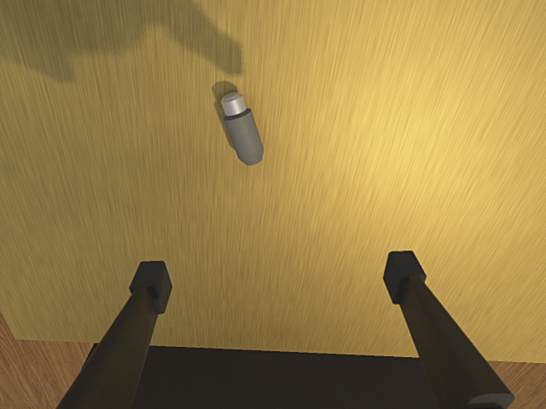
Q1. What distance separates the plug seen at (242, 129) from the camera?
A) 10.4 cm B) 22.5 cm
A1. B)

Q2. What distance separates the surface at (464, 219) from the camera?
A) 13.6 cm B) 65.4 cm C) 29.8 cm
A2. C)

Q3. What distance separates the surface at (67, 335) from the camera?
A) 37.9 cm B) 67.9 cm
A3. A)

Q4. What distance separates the surface at (51, 388) from the camera?
A) 196.0 cm B) 426.5 cm
A4. A)

Q5. What distance separates the surface at (369, 158) from the camera?
A) 12.7 cm B) 3.0 cm C) 26.2 cm D) 6.2 cm
A5. C)

Q6. What distance separates the surface at (229, 224) from the camera?
A) 60.6 cm B) 29.6 cm
A6. B)

